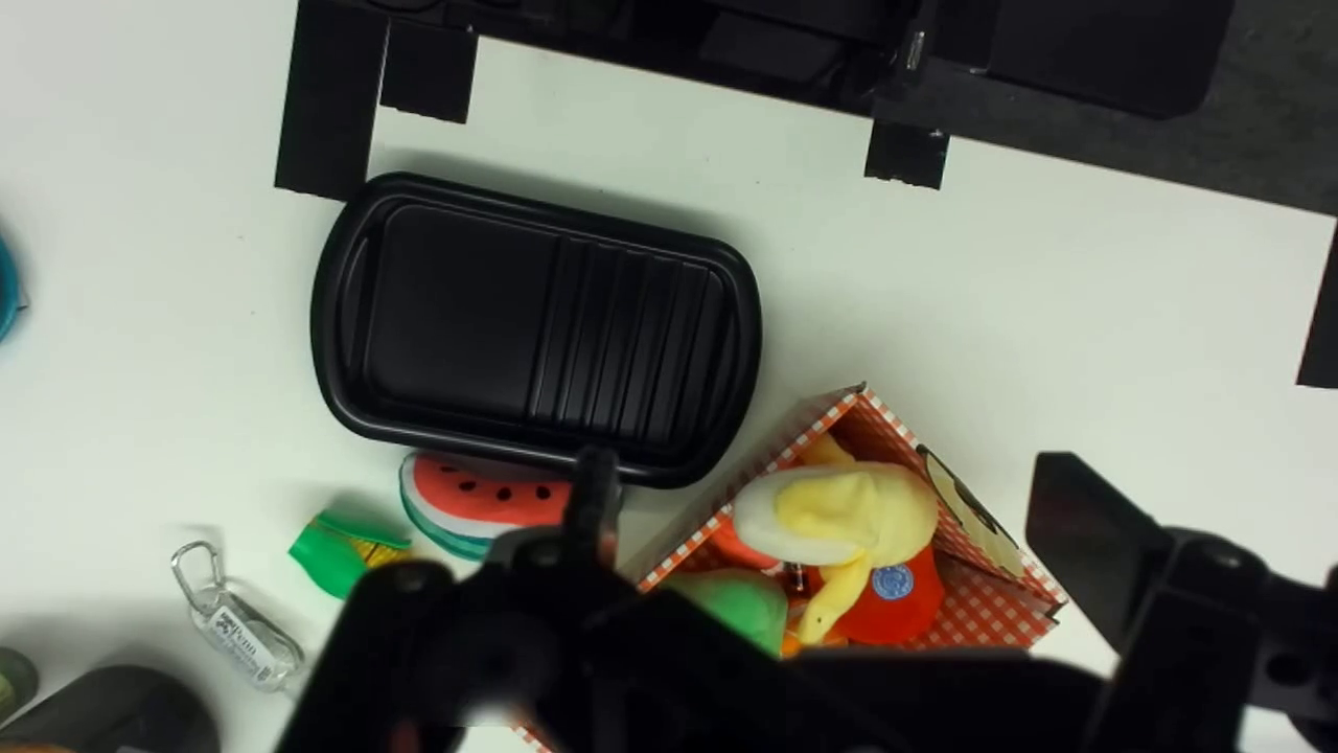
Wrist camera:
physical length of the black square tray = 26.1 cm
estimated width of the black square tray = 15.2 cm
the black pot camera distance = 44.5 cm
